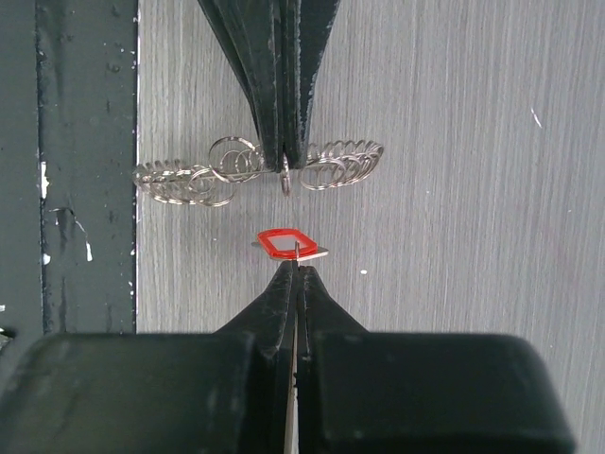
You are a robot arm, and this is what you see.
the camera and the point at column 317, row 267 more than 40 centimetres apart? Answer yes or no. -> No.
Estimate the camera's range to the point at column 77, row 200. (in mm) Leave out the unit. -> 259
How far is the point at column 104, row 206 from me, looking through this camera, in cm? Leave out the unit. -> 26.5
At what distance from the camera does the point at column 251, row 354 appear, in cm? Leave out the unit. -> 4.1
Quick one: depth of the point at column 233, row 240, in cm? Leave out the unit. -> 29.5
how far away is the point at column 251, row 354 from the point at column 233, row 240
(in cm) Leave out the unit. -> 25.9
